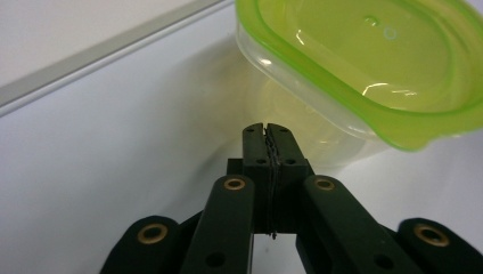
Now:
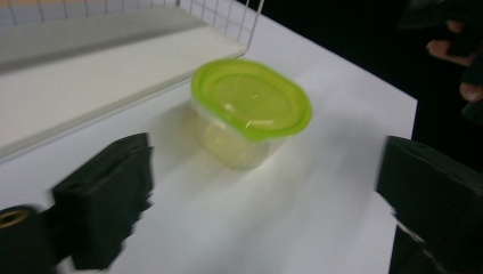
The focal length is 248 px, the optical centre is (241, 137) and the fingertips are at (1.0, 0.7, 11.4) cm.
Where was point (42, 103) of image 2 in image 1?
out of view
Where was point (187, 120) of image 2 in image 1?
[228, 73]
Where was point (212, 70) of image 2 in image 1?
out of view
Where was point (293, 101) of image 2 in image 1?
[457, 46]
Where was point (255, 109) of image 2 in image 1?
[367, 53]
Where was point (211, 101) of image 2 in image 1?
[277, 35]
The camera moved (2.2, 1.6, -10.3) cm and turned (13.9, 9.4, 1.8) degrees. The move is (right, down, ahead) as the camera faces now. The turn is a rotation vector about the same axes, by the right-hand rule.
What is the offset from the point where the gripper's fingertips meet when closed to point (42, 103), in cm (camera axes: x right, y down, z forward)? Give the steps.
In image 1: out of view, so can't triangulate
Depth by eye ≈ 20.2 cm
Right of the camera ≈ -16.4 cm
Down from the camera ≈ -2.8 cm
From the fingertips = (right, down, depth) - fingertips = (-16.4, -2.8, 20.2) - (1.0, 0.7, 11.4) = (-17.4, -3.5, 8.8) cm
Between the fingers? no
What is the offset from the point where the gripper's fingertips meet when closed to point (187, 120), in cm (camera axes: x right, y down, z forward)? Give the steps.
In image 1: (228, 73)
Lens distortion: small
Without the rotation = (228, 73) rotated by (-13.9, -9.4, -1.8) degrees = (186, 135)
Disparity in y = 135 - 120 = 15 px
Pixels from centre = 135 - 137 = -2 px
Depth = (focal length × move down - pixels from centre × move ahead) / disparity = (248 × 1.6 - (-2) × (-10.3)) / 15 = (396.8 - 20.6) / 15 = 376.2 / 15 = 25.1 cm
Right of the camera = (x - centre x) × depth / focal length = (187 - 241) × 25.1 / 248 = -5.5 cm
Down from the camera = (y - centre y) × depth / focal length = (120 - 137) × 25.1 / 248 = -1.7 cm
From the fingertips = (right, down, depth) - fingertips = (-5.5, -1.7, 25.1) - (1.0, 0.7, 11.4) = (-6.5, -2.4, 13.7) cm
Between the fingers? no
